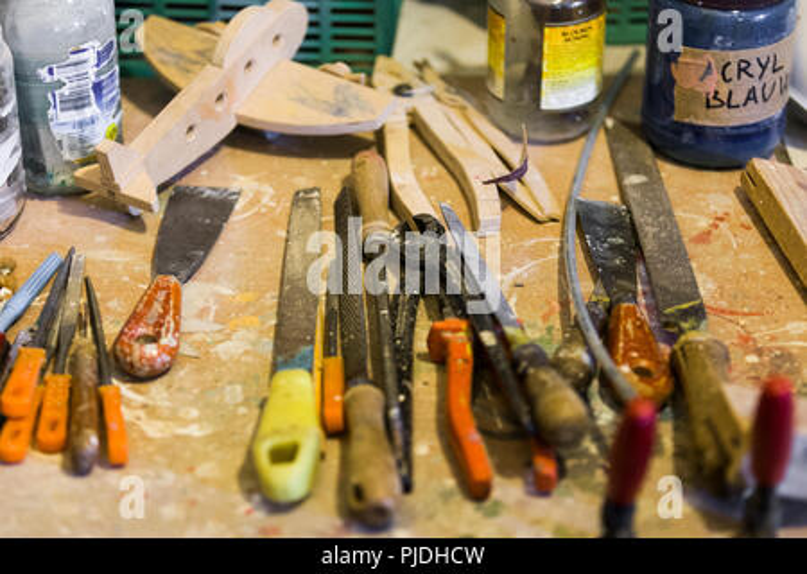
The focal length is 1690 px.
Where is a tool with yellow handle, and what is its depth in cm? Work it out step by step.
Position in the image: (291, 368)
Edges: (284, 501), (305, 192)
Span in the image = sqrt((305 - 284)**2 + (501 - 192)**2) = 310 px
Actual span ~ 20.6 cm
Depth = focal length * actual span / span in the image = 1690 * 20.6 / 310 = 112.3 cm
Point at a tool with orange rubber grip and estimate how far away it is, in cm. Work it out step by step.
Position in the image: (623, 298)
Edges: (598, 201), (657, 404)
Span in the image = sqrt((657 - 598)**2 + (404 - 201)**2) = 211 px
Actual span ~ 15.3 cm
Depth = focal length * actual span / span in the image = 1690 * 15.3 / 211 = 122.5 cm
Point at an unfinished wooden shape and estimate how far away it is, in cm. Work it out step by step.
Position in the image: (501, 149)
Edges: (424, 61), (556, 219)
Span in the image = sqrt((556 - 424)**2 + (219 - 61)**2) = 206 px
Actual span ~ 17.6 cm
Depth = focal length * actual span / span in the image = 1690 * 17.6 / 206 = 144.4 cm
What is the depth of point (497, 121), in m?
1.51
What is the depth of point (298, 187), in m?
1.43
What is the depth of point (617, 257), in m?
1.30
